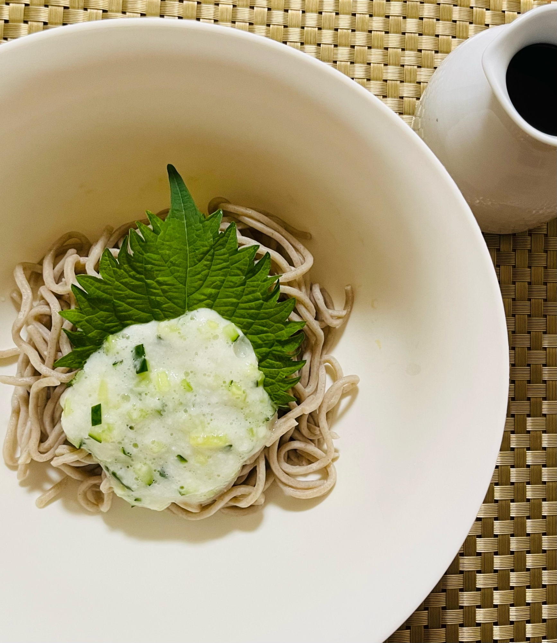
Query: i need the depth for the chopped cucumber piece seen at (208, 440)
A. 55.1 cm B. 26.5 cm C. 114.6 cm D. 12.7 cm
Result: B
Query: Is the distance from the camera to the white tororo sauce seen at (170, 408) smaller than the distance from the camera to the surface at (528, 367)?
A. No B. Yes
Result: B
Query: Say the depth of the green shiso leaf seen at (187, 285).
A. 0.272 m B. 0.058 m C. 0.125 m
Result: A
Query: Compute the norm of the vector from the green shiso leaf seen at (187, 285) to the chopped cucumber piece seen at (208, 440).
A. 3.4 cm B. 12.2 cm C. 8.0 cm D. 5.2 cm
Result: D
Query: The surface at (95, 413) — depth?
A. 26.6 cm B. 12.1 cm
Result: A
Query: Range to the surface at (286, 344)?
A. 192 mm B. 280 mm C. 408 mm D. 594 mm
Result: B
